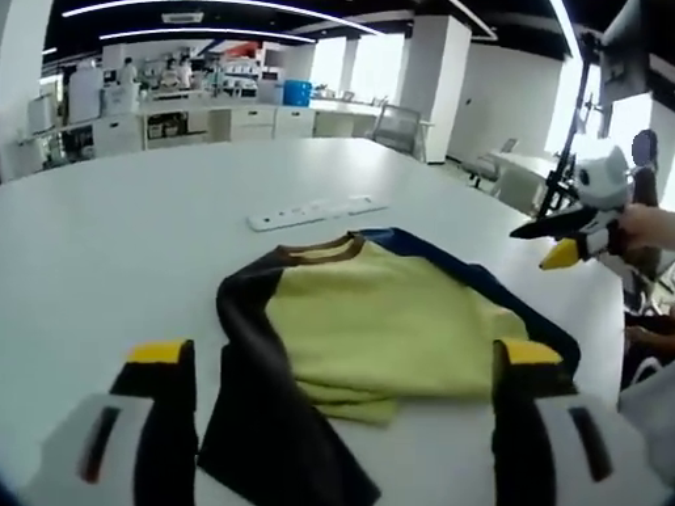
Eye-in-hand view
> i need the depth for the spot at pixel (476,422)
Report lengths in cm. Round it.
20cm
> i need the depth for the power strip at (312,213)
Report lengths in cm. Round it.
50cm
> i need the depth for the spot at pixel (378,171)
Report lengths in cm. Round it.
79cm
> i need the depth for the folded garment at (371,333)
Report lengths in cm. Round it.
28cm
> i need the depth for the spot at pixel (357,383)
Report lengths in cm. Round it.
22cm
